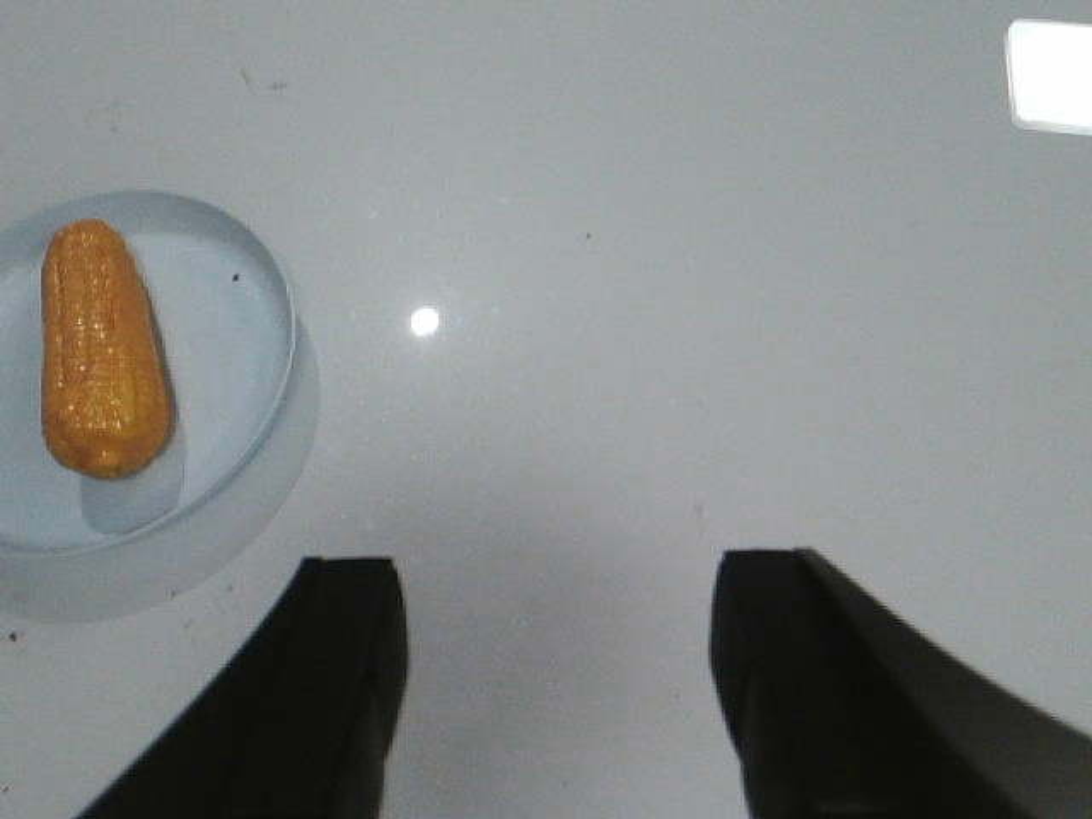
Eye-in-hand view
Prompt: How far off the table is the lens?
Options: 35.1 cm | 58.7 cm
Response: 35.1 cm

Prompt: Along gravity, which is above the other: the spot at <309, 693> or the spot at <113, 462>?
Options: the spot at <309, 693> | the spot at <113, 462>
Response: the spot at <309, 693>

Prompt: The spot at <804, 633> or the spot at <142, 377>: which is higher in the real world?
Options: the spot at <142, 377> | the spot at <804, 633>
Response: the spot at <804, 633>

